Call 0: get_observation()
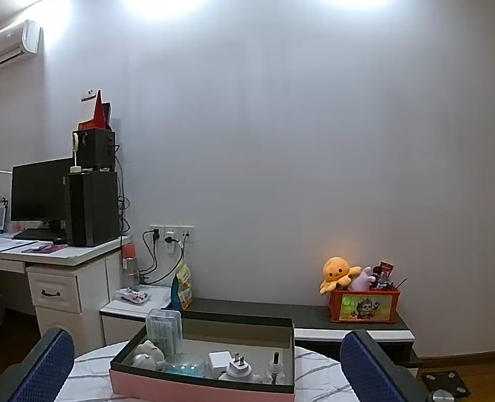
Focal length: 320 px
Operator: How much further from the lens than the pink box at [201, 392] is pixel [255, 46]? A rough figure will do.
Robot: Around 4 ft
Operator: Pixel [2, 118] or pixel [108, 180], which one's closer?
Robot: Pixel [108, 180]
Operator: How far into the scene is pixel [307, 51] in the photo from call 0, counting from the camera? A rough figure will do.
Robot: Around 5 ft
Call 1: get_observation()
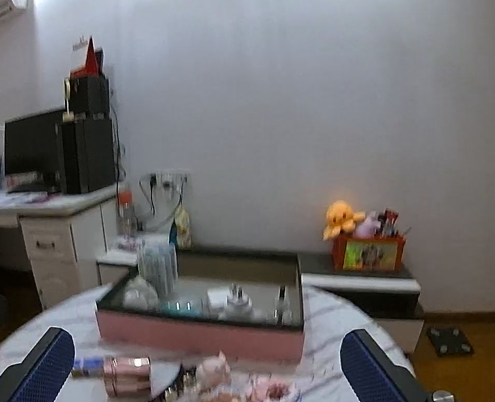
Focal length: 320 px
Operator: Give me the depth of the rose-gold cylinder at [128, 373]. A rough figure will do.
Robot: Around 1 ft
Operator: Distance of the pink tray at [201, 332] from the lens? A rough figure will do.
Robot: Around 1 ft
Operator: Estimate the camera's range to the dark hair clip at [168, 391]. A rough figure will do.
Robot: Around 1 ft
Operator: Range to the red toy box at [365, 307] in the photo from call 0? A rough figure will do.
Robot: Around 4 ft
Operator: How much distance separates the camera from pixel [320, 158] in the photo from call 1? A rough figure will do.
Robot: Around 5 ft
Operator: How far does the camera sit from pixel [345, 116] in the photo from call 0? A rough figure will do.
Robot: Around 5 ft
